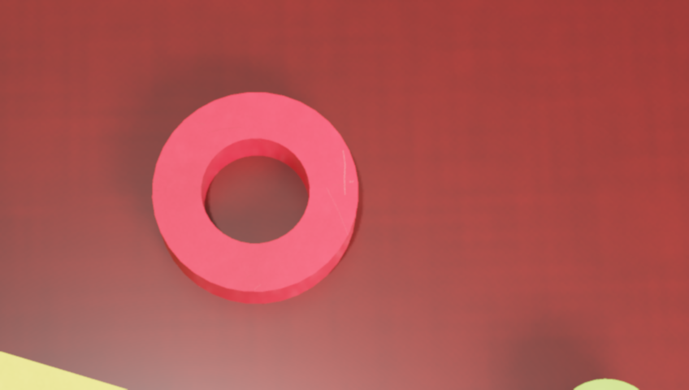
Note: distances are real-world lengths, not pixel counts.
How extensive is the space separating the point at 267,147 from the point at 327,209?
0.029m

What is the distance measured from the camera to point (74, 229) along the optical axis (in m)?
0.539

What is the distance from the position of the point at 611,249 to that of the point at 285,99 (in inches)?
4.29

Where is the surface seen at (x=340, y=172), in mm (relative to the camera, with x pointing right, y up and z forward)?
(-1, 7, 526)

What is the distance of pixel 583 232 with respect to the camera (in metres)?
0.543

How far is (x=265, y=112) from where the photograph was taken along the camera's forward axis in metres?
0.530

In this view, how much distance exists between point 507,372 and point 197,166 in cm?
11.1

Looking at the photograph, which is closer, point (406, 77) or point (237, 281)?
point (237, 281)

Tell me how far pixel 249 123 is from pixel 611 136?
0.370 feet

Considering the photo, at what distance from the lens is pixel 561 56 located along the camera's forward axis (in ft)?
1.826

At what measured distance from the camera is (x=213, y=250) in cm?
51.9

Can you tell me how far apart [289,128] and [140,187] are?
0.167 feet

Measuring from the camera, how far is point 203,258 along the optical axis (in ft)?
1.701

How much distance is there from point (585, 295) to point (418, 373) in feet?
0.184

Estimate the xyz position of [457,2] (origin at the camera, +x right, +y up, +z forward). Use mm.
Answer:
(36, 61, 560)

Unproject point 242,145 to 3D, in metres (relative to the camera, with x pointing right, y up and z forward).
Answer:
(-0.031, 0.015, 0.533)

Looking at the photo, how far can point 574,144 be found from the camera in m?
0.550

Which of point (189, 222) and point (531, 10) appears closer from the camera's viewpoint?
point (189, 222)

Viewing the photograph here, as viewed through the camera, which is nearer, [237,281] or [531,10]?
[237,281]

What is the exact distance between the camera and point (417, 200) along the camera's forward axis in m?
0.544

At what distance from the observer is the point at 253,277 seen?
51.7cm
